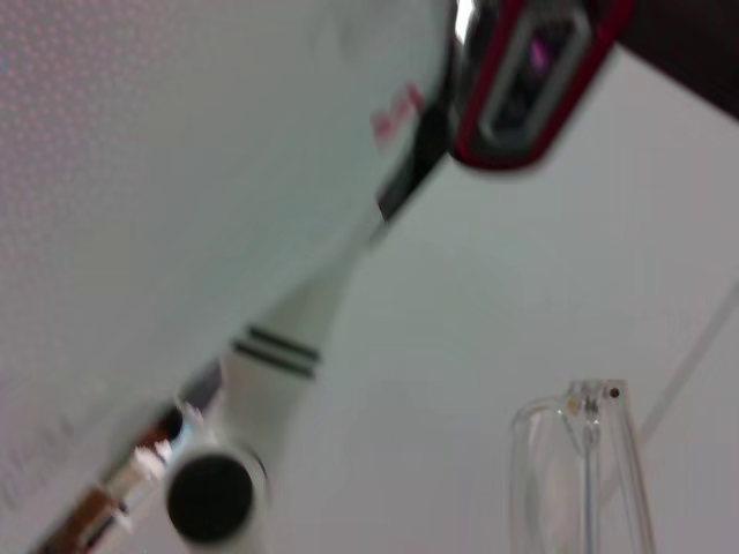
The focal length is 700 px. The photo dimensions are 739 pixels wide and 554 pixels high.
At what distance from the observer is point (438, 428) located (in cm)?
78.3

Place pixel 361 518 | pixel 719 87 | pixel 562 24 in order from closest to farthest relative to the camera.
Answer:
pixel 562 24
pixel 361 518
pixel 719 87

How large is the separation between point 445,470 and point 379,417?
0.092 m

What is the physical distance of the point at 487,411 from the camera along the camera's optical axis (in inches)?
31.21

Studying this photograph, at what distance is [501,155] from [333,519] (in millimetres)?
526

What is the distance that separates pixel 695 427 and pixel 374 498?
372 mm

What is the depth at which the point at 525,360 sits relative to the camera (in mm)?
814

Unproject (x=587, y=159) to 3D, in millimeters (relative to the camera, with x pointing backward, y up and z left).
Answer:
(-907, 154, -270)

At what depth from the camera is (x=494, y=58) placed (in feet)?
0.937

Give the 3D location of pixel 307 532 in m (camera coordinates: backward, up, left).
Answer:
(-0.743, -0.268, 0.074)

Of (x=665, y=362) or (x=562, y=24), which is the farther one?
(x=665, y=362)

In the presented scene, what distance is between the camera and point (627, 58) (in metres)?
0.970

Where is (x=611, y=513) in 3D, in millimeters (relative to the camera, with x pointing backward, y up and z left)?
(-762, -253, -252)

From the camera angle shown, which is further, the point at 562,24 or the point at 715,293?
the point at 715,293

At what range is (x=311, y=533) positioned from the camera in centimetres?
74.2

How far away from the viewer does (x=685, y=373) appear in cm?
82.1

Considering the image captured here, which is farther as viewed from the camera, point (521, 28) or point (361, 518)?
point (361, 518)

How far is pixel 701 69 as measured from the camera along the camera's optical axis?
70.45 inches

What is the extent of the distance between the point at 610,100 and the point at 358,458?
574 mm

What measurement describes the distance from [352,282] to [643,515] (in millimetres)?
411

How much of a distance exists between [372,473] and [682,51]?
60.18 inches

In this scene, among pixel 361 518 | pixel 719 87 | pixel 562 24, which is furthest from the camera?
pixel 719 87

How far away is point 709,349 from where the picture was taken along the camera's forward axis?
32.78 inches
